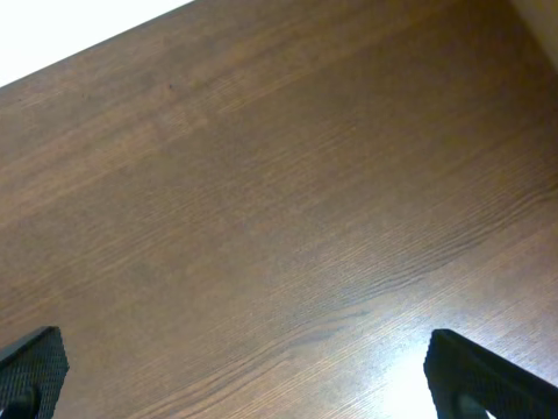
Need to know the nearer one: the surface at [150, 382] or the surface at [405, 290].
The surface at [150, 382].
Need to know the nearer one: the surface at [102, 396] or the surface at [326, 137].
The surface at [102, 396].
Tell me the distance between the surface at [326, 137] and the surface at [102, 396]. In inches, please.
~14.7 inches.
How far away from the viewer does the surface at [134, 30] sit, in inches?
~17.1 inches.
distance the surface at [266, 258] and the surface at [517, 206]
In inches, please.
~12.2 inches.
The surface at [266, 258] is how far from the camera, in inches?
~16.5 inches.
